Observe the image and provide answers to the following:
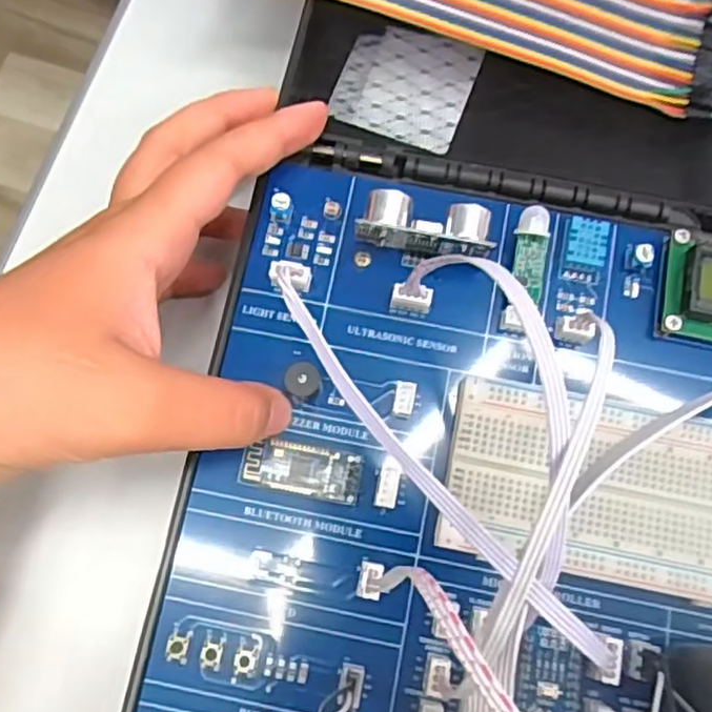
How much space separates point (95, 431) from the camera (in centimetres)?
17.4

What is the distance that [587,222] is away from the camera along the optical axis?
0.789 ft

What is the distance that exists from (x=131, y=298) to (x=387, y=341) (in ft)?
0.282

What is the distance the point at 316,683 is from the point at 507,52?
24.1cm

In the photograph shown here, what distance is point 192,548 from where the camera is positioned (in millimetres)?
221

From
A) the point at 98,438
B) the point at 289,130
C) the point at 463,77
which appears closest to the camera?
the point at 98,438

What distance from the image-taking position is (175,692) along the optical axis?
0.210 meters

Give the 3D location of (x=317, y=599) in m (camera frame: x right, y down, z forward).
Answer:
(-0.012, 0.076, 0.217)

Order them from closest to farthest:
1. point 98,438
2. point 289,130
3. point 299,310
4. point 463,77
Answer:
point 98,438 → point 299,310 → point 289,130 → point 463,77

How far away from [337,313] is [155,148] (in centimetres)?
8.1

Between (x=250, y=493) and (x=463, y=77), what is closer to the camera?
(x=250, y=493)

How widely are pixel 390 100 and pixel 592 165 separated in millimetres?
82

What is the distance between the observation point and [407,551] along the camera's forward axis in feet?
0.723

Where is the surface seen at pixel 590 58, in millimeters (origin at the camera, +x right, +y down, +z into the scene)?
(92, -118, 282)

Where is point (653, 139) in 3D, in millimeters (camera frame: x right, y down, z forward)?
(115, -84, 275)

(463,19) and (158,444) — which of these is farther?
(463,19)

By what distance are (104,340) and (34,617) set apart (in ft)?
0.428

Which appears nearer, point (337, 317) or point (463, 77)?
point (337, 317)

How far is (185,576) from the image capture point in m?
0.219

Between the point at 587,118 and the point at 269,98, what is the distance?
12.4 cm

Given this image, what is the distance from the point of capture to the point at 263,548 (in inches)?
8.71

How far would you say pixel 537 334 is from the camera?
163 millimetres

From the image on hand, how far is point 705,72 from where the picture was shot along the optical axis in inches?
11.01
